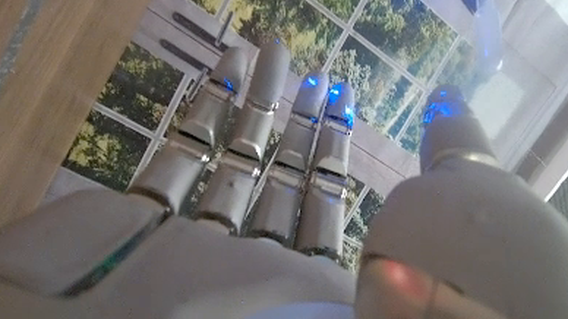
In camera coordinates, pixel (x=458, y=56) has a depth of 61.0 cm.
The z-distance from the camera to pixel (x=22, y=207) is 53.7 cm.
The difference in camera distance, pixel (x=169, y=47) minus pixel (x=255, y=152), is 43.6 cm.
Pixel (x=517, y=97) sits 63.7 cm from the camera.
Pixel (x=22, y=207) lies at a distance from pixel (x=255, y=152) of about 55.8 cm.
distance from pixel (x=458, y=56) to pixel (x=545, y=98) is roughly 22.8 cm
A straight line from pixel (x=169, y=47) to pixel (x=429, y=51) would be 47.0 cm long.
